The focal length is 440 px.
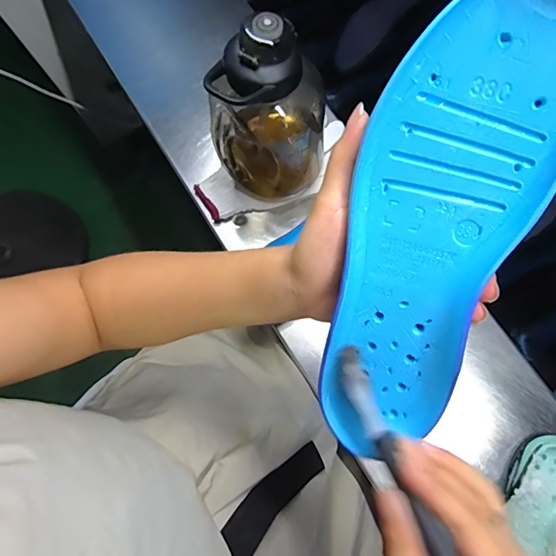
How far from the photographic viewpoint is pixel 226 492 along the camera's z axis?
38.7 centimetres

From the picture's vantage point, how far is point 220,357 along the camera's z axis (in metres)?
0.545

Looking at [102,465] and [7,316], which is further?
[7,316]

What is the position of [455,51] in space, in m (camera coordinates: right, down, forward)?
(0.082, -0.104, 0.194)

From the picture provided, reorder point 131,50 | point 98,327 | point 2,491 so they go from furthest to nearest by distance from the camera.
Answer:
point 131,50
point 98,327
point 2,491

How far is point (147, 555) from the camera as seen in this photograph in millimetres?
228

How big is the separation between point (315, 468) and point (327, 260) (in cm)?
30.9

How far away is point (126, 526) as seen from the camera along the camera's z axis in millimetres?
224

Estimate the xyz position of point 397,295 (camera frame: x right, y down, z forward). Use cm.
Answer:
(7.0, 1.0, 25.1)

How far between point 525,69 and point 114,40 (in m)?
0.656

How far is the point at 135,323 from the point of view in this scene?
1.117 ft

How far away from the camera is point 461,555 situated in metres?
0.204

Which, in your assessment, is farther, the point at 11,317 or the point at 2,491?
the point at 11,317

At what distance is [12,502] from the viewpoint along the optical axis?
18.2 cm

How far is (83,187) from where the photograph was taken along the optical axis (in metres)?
1.328

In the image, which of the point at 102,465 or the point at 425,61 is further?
the point at 102,465

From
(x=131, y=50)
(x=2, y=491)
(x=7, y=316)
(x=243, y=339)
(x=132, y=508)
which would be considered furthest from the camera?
(x=131, y=50)

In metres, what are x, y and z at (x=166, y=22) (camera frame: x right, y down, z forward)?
(-0.167, -0.396, 0.710)

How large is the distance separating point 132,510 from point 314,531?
264 millimetres

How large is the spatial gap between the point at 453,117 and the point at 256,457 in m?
0.332

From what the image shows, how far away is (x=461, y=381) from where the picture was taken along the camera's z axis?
1.725 ft

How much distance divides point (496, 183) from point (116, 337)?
0.938ft

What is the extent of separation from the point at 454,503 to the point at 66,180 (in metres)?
1.382
